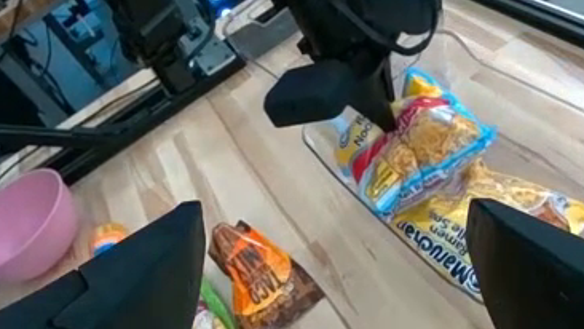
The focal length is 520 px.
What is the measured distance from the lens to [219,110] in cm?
72.6

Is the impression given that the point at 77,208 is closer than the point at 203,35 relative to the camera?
Yes

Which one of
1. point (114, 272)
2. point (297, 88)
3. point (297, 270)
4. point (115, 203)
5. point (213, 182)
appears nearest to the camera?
point (114, 272)

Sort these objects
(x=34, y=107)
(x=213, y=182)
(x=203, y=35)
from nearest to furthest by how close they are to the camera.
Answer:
(x=213, y=182), (x=203, y=35), (x=34, y=107)

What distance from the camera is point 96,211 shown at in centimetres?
68.9

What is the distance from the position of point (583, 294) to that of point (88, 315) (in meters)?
0.069

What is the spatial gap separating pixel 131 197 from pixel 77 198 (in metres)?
0.102

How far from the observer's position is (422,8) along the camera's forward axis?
346 mm

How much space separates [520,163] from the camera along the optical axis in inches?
18.55

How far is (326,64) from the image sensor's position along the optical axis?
0.368 meters

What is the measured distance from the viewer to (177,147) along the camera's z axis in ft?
2.328

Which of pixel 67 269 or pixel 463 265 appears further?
pixel 67 269

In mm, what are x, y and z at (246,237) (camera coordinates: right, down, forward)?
(-44, 70, 514)

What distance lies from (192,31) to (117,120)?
0.193 metres

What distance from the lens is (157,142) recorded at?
73.9 cm

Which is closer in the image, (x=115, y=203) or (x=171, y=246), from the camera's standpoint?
(x=171, y=246)

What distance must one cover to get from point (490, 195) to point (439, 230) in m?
0.048

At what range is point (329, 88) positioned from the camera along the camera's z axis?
0.347 metres

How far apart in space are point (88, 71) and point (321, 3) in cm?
193.0

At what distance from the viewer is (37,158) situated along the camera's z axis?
0.828 metres

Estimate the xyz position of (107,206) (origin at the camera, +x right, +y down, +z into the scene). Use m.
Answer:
(-0.241, 0.055, 0.687)

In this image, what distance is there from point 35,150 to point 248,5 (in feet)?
1.377

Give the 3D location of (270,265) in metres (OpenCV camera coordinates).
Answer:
(-0.020, 0.095, 0.495)
